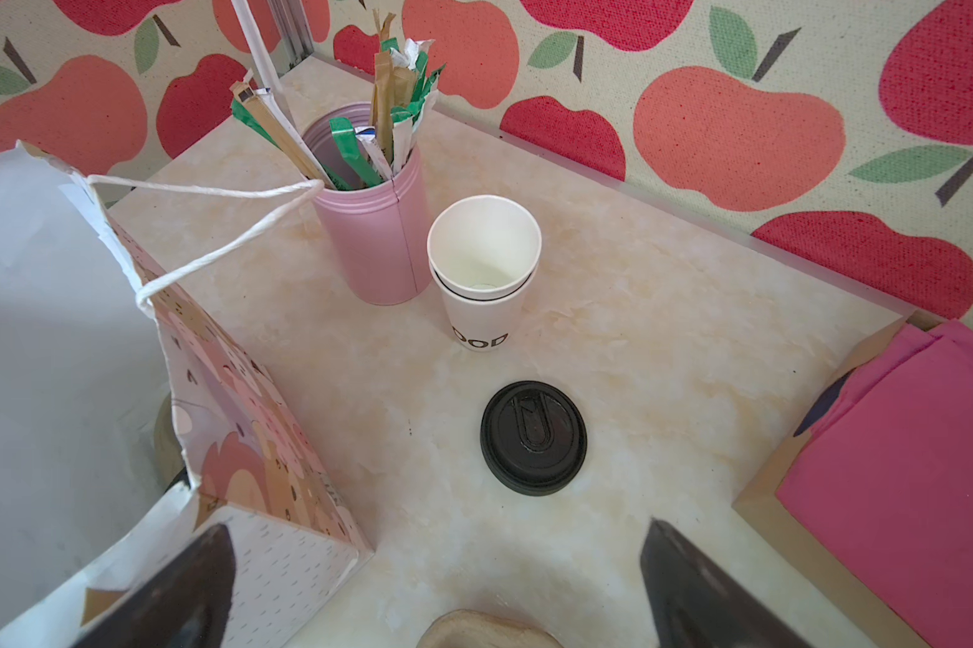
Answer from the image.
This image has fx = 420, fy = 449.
Turn this photo upside down. Is the gripper then to the left or right of the black lid?
Answer:
right
A person stands in front of the camera, facing it. Which of their hands, left or right, is farther from the pink napkin near (905, 486)?
Answer:
right
If the gripper moved left, as seen from its wrist camera, would that carry it toward the black lid?
Answer:
no
